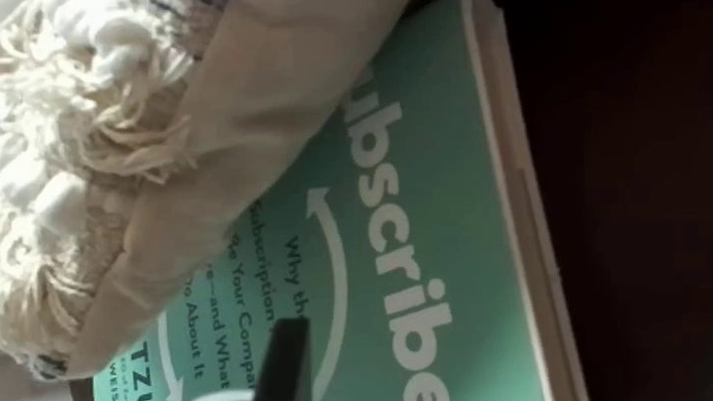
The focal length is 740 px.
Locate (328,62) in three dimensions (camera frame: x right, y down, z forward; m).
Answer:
(-0.008, -0.040, 0.222)

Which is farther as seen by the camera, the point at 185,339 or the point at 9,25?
the point at 185,339

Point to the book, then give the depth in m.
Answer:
(460, 230), 0.225 m

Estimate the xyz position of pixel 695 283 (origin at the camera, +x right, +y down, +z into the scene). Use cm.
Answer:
(9.7, 2.4, 20.9)

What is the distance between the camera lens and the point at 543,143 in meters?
0.25

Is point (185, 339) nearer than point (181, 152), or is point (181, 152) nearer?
point (181, 152)

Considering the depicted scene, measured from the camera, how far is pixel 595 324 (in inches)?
9.01

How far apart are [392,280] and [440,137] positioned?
0.05m

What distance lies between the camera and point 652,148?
0.22 meters

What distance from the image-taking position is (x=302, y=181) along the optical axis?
0.911 feet

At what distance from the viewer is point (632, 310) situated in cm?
22.1

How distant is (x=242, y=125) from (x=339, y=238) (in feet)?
0.21

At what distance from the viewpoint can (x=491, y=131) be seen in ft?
0.73

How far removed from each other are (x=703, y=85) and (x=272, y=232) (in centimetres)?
15.6

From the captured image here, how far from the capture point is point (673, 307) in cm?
21.3

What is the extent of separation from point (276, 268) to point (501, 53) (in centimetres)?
11.3

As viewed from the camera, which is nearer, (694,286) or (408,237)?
(694,286)

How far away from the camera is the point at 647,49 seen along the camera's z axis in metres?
0.23

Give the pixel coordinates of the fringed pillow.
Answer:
(118,119)
